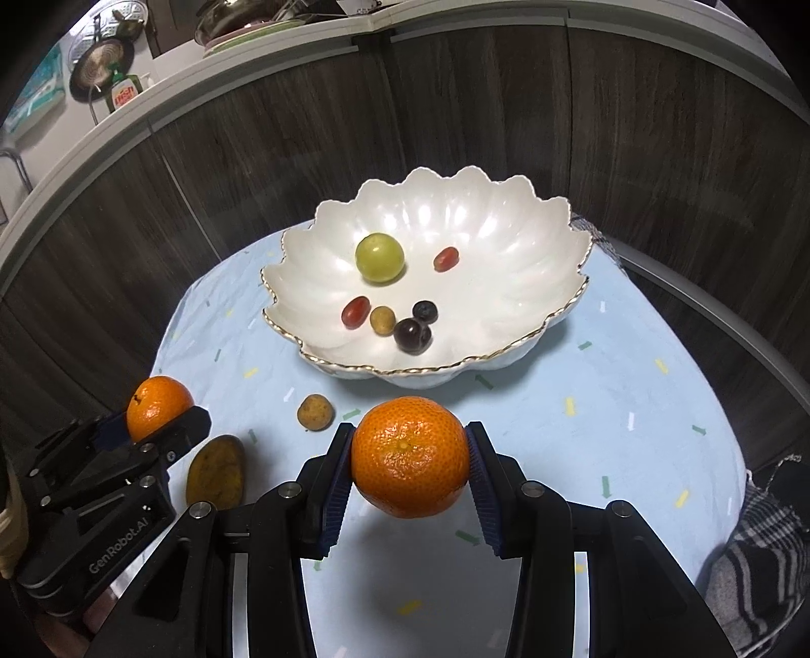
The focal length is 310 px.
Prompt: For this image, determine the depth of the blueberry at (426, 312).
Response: 25.5 centimeters.

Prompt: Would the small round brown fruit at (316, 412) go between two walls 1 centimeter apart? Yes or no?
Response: No.

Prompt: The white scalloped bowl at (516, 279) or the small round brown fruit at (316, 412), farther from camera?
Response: The white scalloped bowl.

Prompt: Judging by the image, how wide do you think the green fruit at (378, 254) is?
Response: 4.6 centimeters.

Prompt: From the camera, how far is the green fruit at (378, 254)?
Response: 27.8 centimeters.

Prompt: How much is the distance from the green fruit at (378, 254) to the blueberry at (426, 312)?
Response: 7.4 centimeters.

